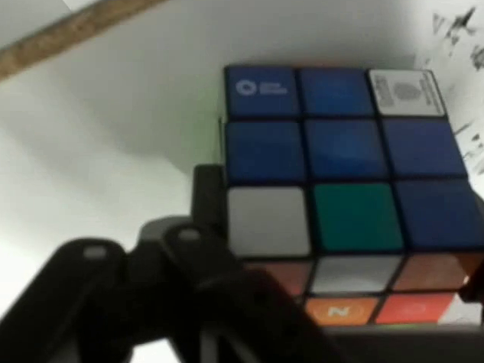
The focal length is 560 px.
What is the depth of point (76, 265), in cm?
10.9
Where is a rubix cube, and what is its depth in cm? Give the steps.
Position in the image: (345, 155)
Edges: (226, 195), (475, 195)
Size in the image = 475 − 226 = 249 px
Actual size ≈ 6.0 cm
Depth = focal length × actual size ÷ size in the image = 560 × 6.0 ÷ 249 = 13.5 cm
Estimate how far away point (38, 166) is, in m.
0.163
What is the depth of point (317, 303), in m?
0.142
